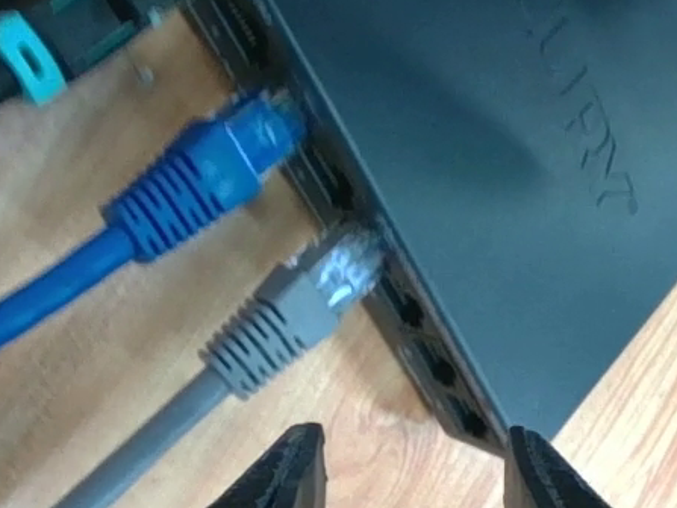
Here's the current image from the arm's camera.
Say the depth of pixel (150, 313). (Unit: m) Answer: 0.177
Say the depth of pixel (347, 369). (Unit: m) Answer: 0.204
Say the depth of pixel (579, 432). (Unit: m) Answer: 0.249
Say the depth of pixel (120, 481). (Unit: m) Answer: 0.173
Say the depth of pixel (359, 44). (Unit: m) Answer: 0.160
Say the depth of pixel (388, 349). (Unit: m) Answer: 0.208
